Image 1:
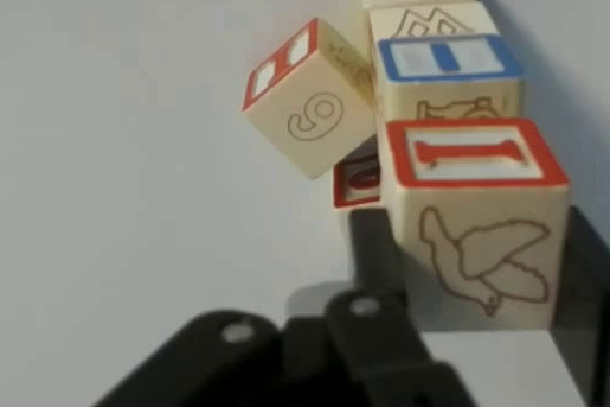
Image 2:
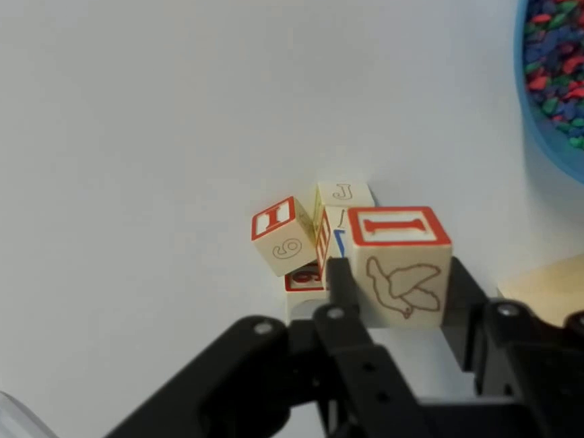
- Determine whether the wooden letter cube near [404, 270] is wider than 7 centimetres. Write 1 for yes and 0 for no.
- 0
